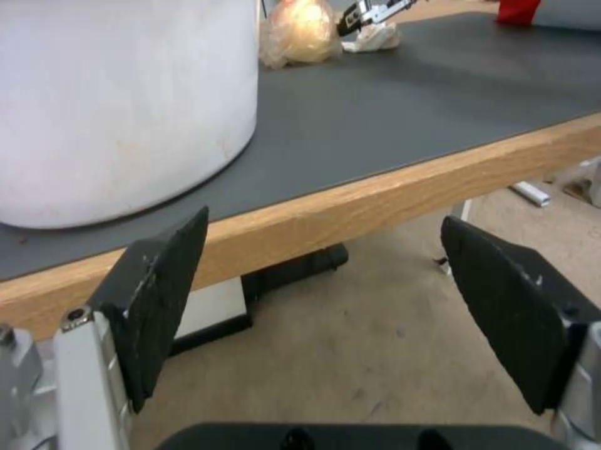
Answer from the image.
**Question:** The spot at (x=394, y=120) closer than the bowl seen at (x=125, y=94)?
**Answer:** no

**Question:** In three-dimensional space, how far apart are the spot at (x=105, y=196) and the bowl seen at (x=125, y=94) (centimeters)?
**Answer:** approx 4.5 cm

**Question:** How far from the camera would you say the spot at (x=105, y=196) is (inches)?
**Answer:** Somewhere near 6.3 in.

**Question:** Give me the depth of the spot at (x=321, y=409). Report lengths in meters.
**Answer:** I'd say 0.902 m.

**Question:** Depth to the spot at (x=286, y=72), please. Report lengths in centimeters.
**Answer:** It's 36.8 cm away.

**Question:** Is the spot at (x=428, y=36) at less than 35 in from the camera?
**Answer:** yes

